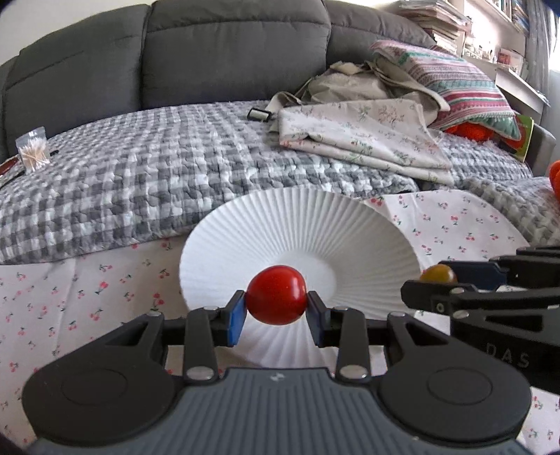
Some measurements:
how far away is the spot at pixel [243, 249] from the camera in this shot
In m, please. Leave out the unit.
0.255
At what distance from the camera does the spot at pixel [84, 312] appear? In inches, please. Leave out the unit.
8.0
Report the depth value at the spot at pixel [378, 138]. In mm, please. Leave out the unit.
426
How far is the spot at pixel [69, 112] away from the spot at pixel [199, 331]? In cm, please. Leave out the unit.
85.7
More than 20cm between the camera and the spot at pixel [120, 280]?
yes
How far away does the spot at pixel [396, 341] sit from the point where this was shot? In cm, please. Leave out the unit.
7.5
